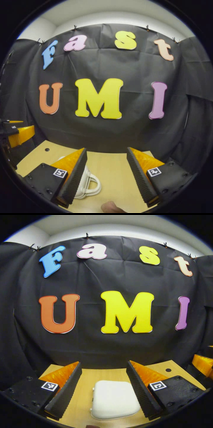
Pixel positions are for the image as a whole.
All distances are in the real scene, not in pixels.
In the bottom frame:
**Question:** how far the spot at pixel (87,294) from the spot at pixel (167,356)
Answer in a sentence.
**Answer:** The direct distance between the spot at pixel (87,294) and the spot at pixel (167,356) works out to 81.0 cm.

**Question:** how far the spot at pixel (165,264) from the spot at pixel (161,334)
Answer in a sentence.
**Answer:** The direct distance between the spot at pixel (165,264) and the spot at pixel (161,334) works out to 63.9 cm.

**Question:** how far the spot at pixel (102,361) from the spot at pixel (163,361)
Answer in a sentence.
**Answer:** The direct distance between the spot at pixel (102,361) and the spot at pixel (163,361) works out to 50.8 cm.

**Question:** Find the depth of the spot at pixel (98,260). Answer in a sentence.
**Answer:** The distance from the camera to the spot at pixel (98,260) comes out to 50.4 cm.

**Question:** Depth to the spot at pixel (163,361), please. Answer in a sentence.
**Answer:** Along the camera's viewing axis, the spot at pixel (163,361) is 61.6 cm out.

